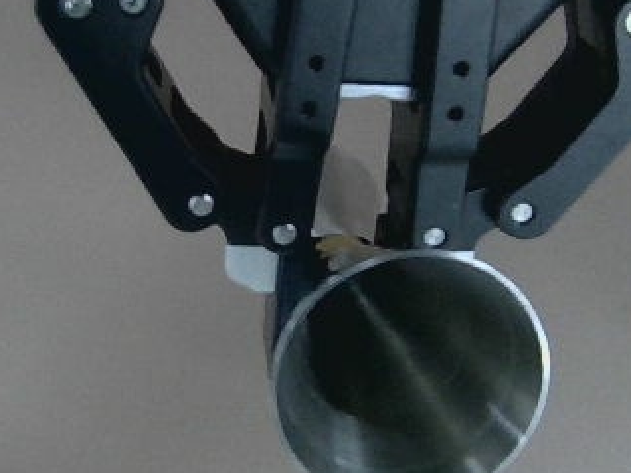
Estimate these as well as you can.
Compared with the spot at [483, 440], the spot at [91, 309] is farther from the lens by 29cm.
Measured from the camera, the spot at [382, 94] is 17cm away.
Along the camera's viewing axis, the spot at [12, 127] is 44cm out.
The spot at [570, 149] has a depth from the camera of 18cm.
The camera is separated from the spot at [394, 361] by 18cm.
Looking through the camera, the spot at [459, 56] is about 16cm away.
